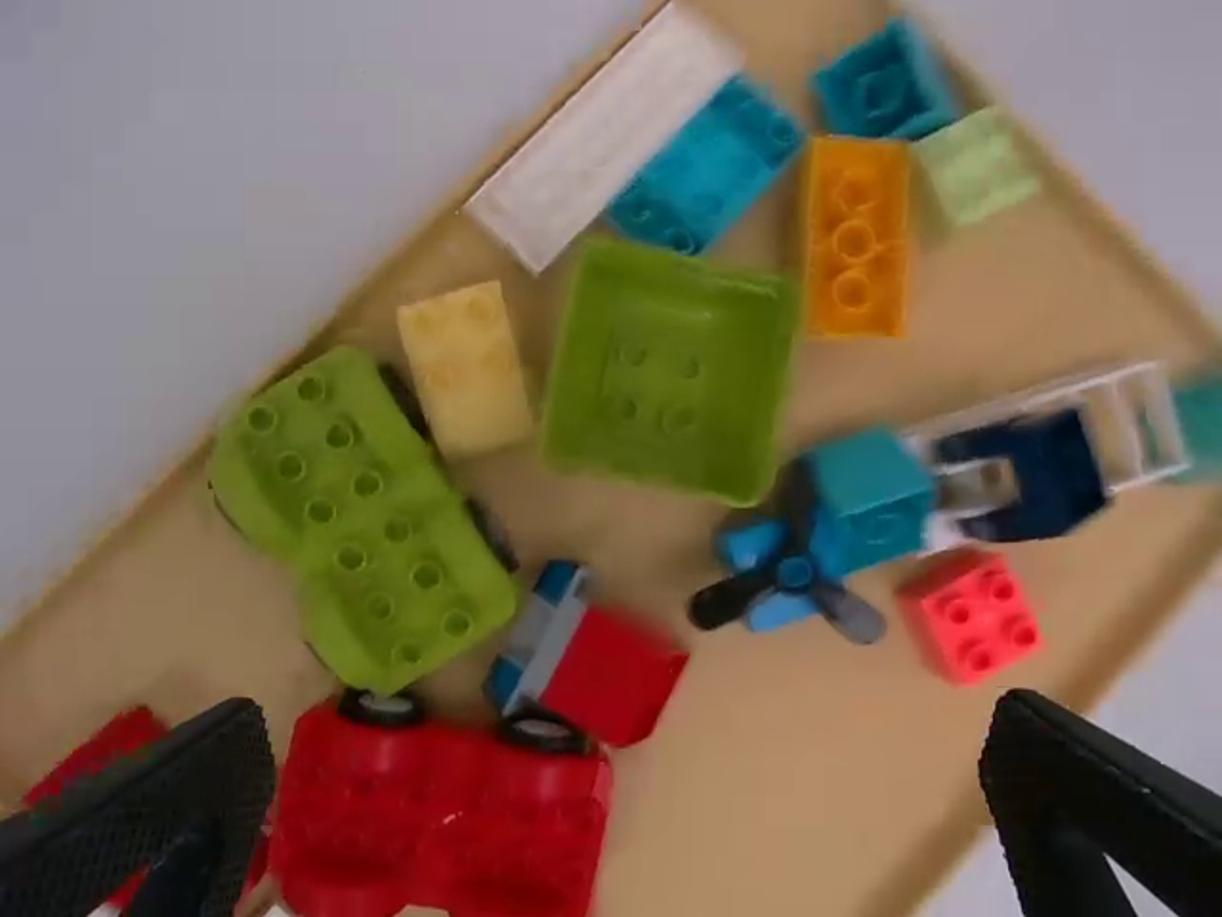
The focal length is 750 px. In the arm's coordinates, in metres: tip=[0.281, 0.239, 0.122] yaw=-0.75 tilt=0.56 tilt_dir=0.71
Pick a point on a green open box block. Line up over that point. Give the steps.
Green open box block: at (669, 363)
Where the gripper would land: (600, 625)
Error right in the picture ≈ 0.020 m
Error up in the picture ≈ 0.079 m
Picture right, in the arm's axes = (cos(yaw), sin(yaw)) = (cos(-0.75), sin(-0.75)) = (0.732, -0.682)
Picture up, in the arm's axes = (-sin(yaw), cos(yaw)) = (0.682, 0.732)
Move = error right * picture right + error up * picture up = 0.020 * (0.732, -0.682) + 0.079 * (0.682, 0.732) = (0.069, 0.044) m
Target = tip + move = (0.281, 0.239) + (0.069, 0.044) = (0.350, 0.283) m
Distance to move = sqrt(0.069^2 + 0.044^2) = 0.082 m
Lined up already (within 0.02 m)? 0.082 >= 0.02, so no
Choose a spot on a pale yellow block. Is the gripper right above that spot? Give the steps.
Pale yellow block: at (466, 367)
Where the gripper would land: (600, 625)
Error right in the picture ≈ -0.041 m
Error up in the picture ≈ 0.079 m
Picture right, in the arm's axes = (cos(yaw), sin(yaw)) = (cos(-0.75), sin(-0.75)) = (0.732, -0.682)
Picture up, in the arm's axes = (-sin(yaw), cos(yaw)) = (0.682, 0.732)
Move = error right * picture right + error up * picture up = -0.041 * (0.732, -0.682) + 0.079 * (0.682, 0.732) = (0.024, 0.086) m
Target = tip + move = (0.281, 0.239) + (0.024, 0.086) = (0.305, 0.325) m
Distance to move = sqrt(0.024^2 + 0.086^2) = 0.089 m
Lined up (within 0.02 m)? 0.089 >= 0.02, so no
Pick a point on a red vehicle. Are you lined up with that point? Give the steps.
Red vehicle: at (447, 814)
Where the gripper would land: (600, 625)
Error right in the picture ≈ -0.044 m
Error up in the picture ≈ -0.054 m
Picture right, in the arm's axes = (cos(yaw), sin(yaw)) = (cos(-0.75), sin(-0.75)) = (0.732, -0.682)
Picture up, in the arm's axes = (-sin(yaw), cos(yaw)) = (0.682, 0.732)
Move = error right * picture right + error up * picture up = -0.044 * (0.732, -0.682) + (-0.054) * (0.682, 0.732) = (-0.069, -0.010) m
Target = tip + move = (0.281, 0.239) + (-0.069, -0.010) = (0.212, 0.229) m
Distance to move = sqrt((-0.069)^2 + (-0.010)^2) = 0.070 m
Lined up (within 0.02 m)? 0.070 >= 0.02, so no
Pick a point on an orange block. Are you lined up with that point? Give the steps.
Orange block: at (854, 239)
Where the gripper would land: (600, 625)
Error right in the picture ≈ 0.081 m
Error up in the picture ≈ 0.121 m
Picture right, in the arm's axes = (cos(yaw), sin(yaw)) = (cos(-0.75), sin(-0.75)) = (0.732, -0.682)
Picture up, in the arm's axes = (-sin(yaw), cos(yaw)) = (0.682, 0.732)
Move = error right * picture right + error up * picture up = 0.081 * (0.732, -0.682) + 0.121 * (0.682, 0.732) = (0.142, 0.033) m
Target = tip + move = (0.281, 0.239) + (0.142, 0.033) = (0.423, 0.272) m
Distance to move = sqrt(0.142^2 + 0.033^2) = 0.146 m
Lined up (within 0.02 m)? 0.146 >= 0.02, so no
